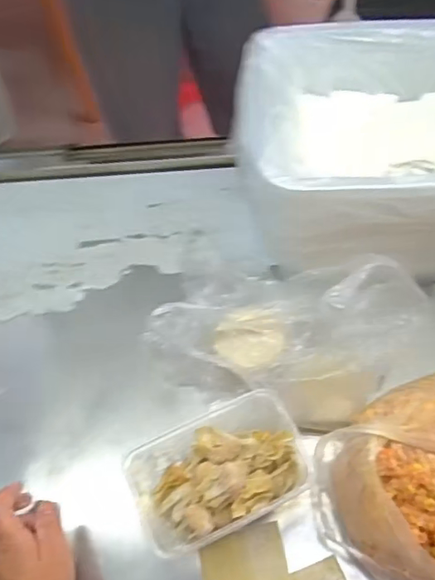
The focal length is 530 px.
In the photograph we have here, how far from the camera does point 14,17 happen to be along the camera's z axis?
2.39m

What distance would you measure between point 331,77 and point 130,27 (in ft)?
2.38

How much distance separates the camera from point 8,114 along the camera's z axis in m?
2.19

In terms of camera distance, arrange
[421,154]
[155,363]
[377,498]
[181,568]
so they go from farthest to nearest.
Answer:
1. [421,154]
2. [155,363]
3. [181,568]
4. [377,498]

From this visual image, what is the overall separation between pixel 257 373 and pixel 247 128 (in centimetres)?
25.0

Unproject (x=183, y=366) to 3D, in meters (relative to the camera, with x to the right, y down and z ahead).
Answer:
(-0.037, 0.090, 0.606)

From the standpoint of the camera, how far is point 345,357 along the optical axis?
0.49 m

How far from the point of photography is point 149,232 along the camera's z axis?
73.4 centimetres

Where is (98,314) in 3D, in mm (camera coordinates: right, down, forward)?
(-142, 33, 670)

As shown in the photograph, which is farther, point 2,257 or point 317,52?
point 2,257

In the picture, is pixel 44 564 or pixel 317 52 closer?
pixel 44 564

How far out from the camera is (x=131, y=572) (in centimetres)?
51.5

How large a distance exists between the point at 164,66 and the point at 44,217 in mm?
686

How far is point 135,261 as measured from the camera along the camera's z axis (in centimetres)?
71.1

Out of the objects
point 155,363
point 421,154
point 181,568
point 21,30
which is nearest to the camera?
point 181,568

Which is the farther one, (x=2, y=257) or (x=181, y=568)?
(x=2, y=257)

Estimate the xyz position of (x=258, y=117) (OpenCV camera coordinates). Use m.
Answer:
(0.043, -0.167, 0.543)

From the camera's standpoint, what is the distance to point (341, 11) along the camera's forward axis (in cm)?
94.9

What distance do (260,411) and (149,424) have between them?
0.13m

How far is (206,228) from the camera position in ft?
2.33

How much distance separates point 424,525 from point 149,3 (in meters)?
1.17

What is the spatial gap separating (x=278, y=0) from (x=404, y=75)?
6.462 feet

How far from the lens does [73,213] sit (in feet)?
2.51
